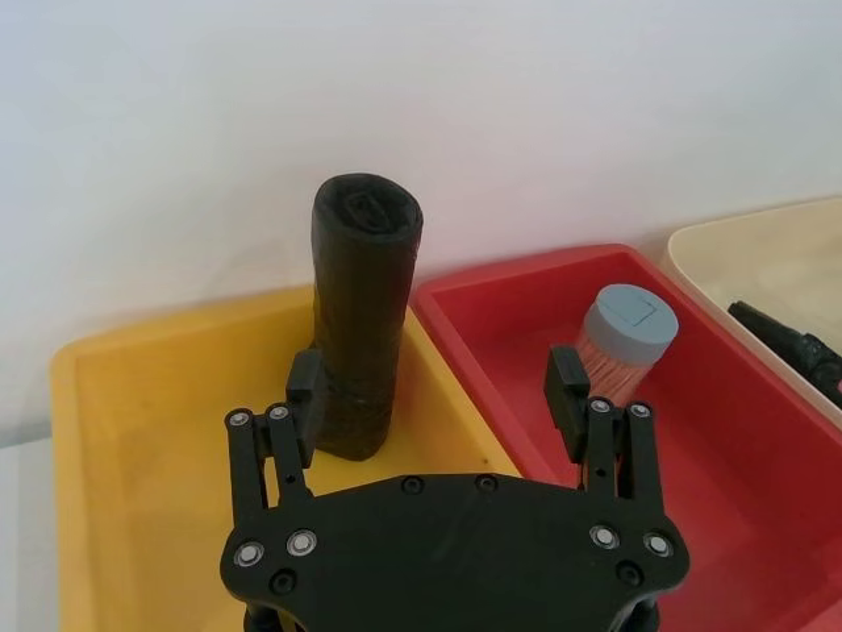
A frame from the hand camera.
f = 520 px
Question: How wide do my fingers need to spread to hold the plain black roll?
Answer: I'd say 4.0 cm.

